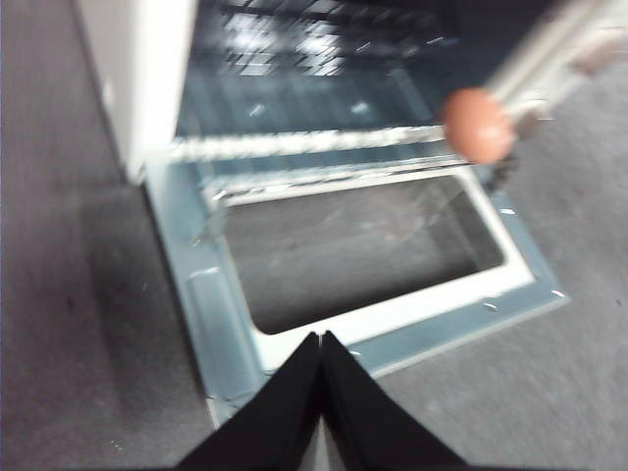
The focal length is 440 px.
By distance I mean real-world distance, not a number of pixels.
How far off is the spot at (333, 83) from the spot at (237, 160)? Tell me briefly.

Approximately 15.8 centimeters.

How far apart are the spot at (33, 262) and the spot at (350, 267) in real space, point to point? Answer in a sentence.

It comes to 20.9 centimeters.

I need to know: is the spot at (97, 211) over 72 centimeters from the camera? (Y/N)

N

